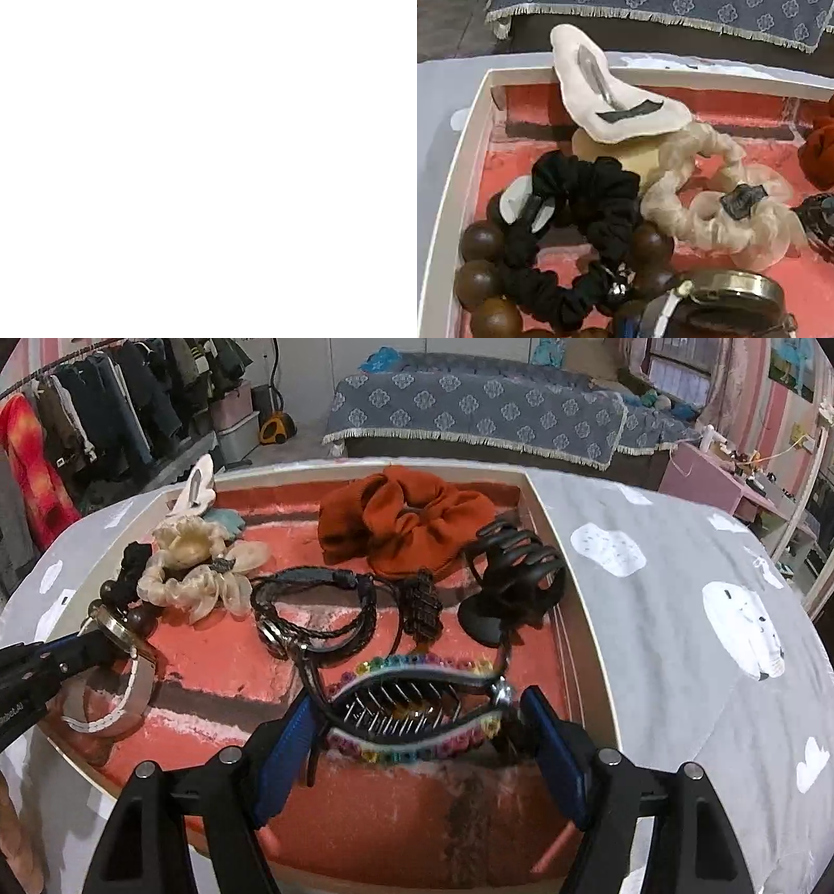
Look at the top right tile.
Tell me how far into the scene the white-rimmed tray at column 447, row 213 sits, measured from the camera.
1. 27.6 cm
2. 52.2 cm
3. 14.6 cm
3
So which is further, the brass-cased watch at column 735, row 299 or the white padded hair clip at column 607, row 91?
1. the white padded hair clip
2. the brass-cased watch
1
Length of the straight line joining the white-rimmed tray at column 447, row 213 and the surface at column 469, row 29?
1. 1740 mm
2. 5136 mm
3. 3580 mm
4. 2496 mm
4
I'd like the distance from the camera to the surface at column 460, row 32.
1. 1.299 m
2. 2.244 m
2
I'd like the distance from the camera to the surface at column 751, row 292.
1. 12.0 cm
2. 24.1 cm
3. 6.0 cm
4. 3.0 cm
1
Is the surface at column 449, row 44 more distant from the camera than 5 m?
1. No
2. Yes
1
